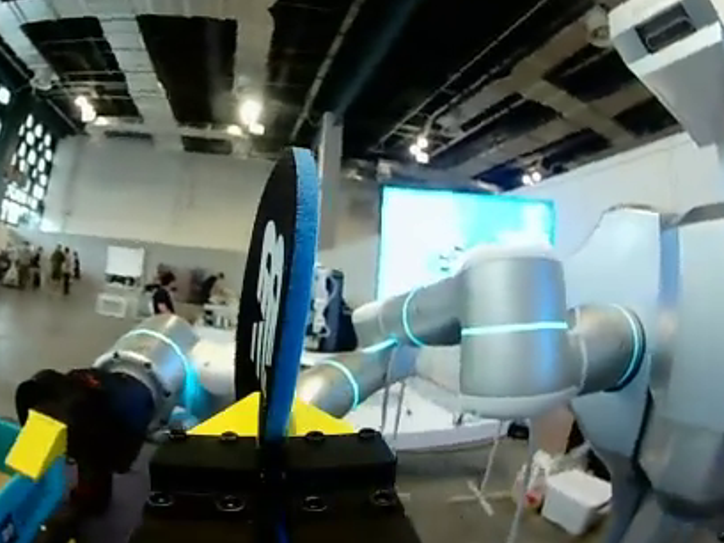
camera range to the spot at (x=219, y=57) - 5.54 meters
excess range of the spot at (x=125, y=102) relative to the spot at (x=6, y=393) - 4.39 meters
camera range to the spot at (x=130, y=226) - 6.88 meters
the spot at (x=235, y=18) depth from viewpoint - 4.48 meters
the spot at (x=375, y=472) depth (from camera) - 0.08 meters
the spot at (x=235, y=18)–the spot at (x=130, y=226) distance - 4.91 meters
